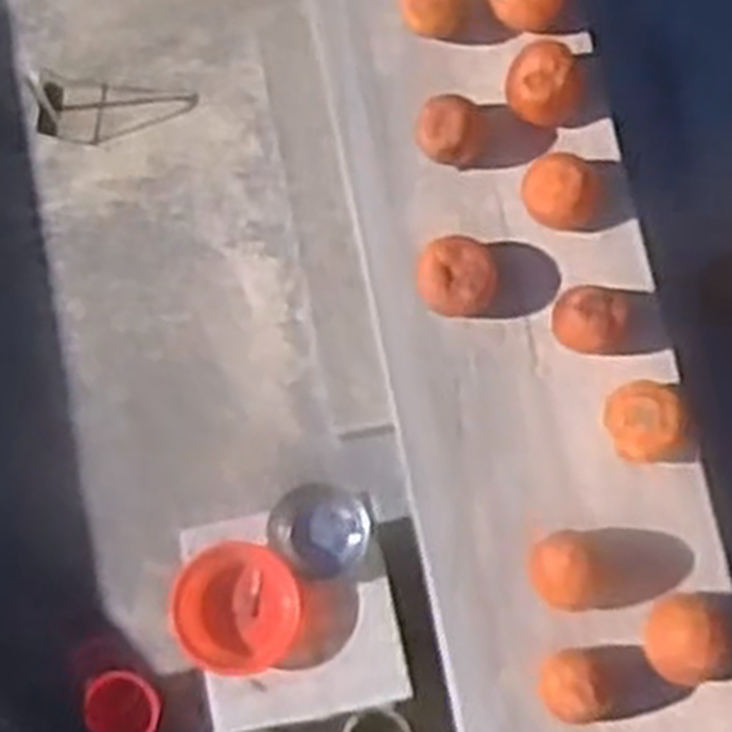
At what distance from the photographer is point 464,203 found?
3.138 ft

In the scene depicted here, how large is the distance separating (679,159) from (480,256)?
40.8cm

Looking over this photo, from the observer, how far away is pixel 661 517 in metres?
0.92

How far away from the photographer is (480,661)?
0.93 meters

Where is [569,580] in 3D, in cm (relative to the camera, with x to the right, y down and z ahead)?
(12.9, 13.7, 87.9)

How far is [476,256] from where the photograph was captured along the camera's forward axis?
0.92 m

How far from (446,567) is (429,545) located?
0.066 feet

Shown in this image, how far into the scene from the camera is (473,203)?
95.6cm

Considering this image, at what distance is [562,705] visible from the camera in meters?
0.87

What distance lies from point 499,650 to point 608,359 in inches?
8.26

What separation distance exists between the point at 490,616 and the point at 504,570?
1.28 inches

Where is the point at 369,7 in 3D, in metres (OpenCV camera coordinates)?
(0.002, -0.259, 0.982)

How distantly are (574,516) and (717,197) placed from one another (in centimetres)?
44.9

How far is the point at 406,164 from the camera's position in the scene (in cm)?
96.9

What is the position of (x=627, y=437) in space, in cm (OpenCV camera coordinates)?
(16.6, 4.6, 88.6)

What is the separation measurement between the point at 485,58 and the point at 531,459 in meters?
0.29

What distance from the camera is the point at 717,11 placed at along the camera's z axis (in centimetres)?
130.5

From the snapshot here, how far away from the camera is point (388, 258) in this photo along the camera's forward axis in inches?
37.89
